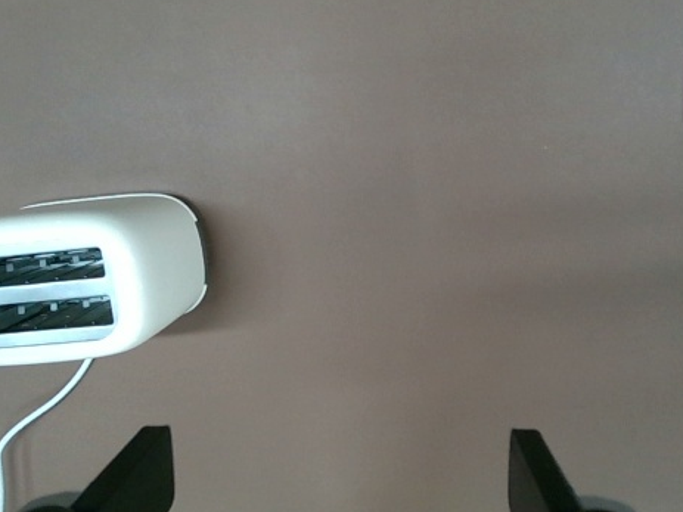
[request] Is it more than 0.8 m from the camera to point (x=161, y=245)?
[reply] No
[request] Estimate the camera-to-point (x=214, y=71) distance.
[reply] Around 0.608 m
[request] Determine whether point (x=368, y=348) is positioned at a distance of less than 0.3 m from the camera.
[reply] No
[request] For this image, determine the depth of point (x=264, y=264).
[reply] Around 0.641 m
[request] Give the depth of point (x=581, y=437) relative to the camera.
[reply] Around 0.641 m
